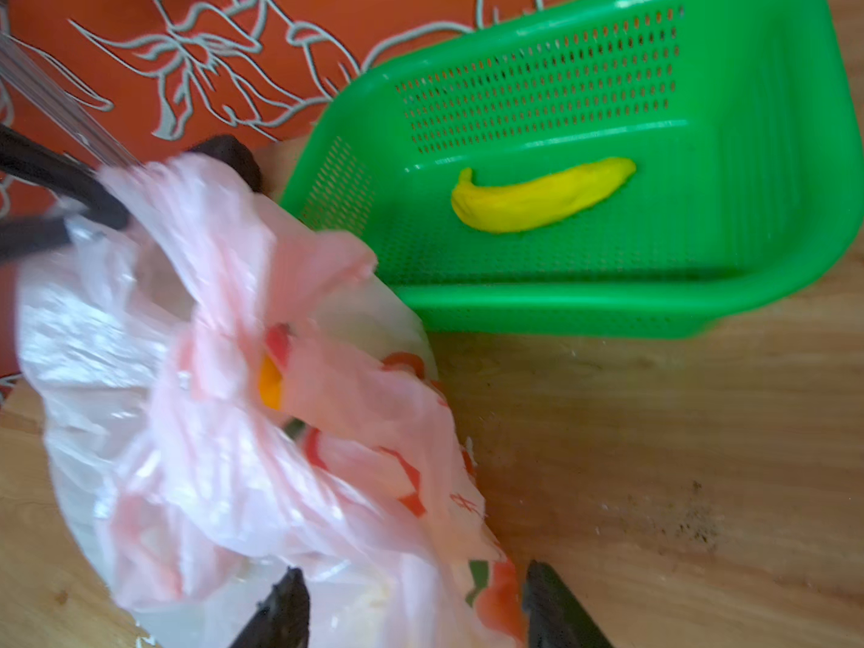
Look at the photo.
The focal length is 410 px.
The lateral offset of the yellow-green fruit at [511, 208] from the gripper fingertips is 7.5 cm to the right.
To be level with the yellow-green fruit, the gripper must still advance 30.6 cm.
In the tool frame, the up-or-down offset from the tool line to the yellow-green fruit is 3.7 cm up.
